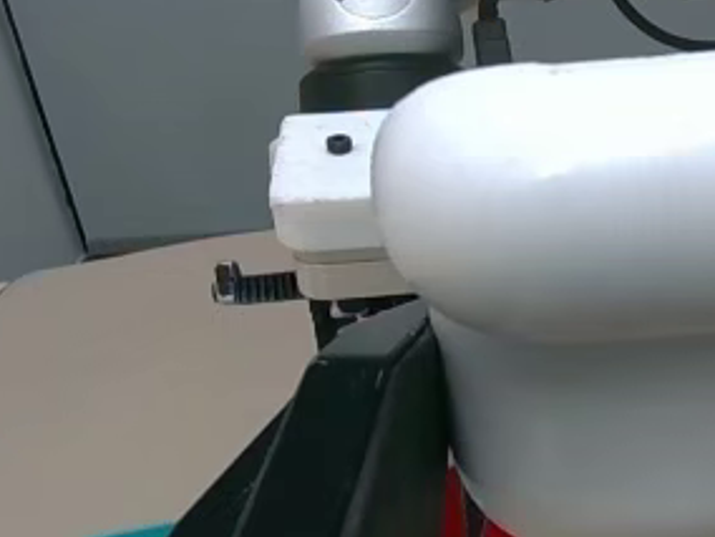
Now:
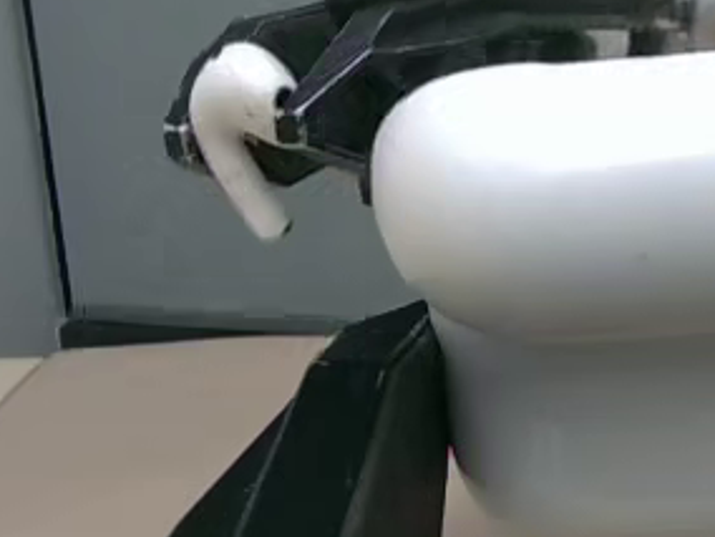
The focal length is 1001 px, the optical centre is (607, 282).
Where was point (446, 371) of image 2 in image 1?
on the gripper
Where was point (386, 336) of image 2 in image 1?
on the gripper
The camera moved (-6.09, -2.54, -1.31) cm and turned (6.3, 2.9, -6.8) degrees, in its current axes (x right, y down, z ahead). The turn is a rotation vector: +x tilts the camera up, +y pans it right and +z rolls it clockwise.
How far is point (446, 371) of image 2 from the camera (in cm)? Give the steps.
Same point in image 1: it moves with the camera, so can't triangulate
Estimated depth ≈ 9.2 cm
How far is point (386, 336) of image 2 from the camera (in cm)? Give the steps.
Same point in image 1: it moves with the camera, so can't triangulate
Estimated depth ≈ 8.9 cm
